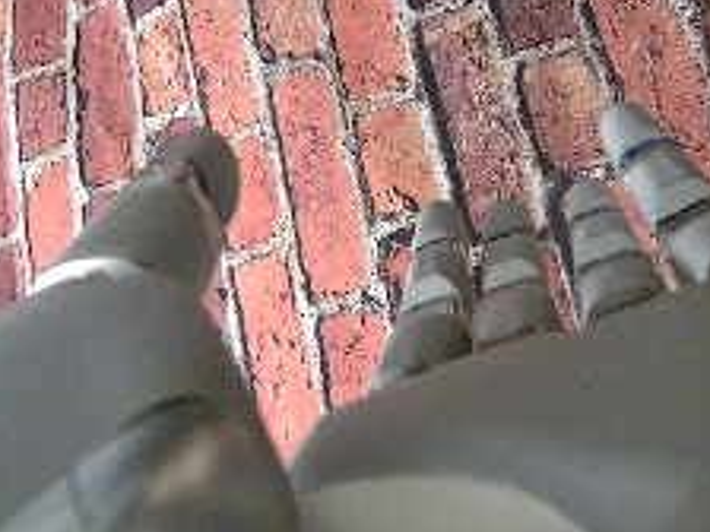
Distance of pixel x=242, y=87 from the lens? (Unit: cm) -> approximately 62.1 cm
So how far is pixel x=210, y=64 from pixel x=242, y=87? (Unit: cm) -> approximately 4.4 cm
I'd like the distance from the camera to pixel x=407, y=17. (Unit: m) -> approximately 0.566 m
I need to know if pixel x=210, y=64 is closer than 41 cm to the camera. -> no
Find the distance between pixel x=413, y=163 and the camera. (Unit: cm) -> approximately 55.0 cm
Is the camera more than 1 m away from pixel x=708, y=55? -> no
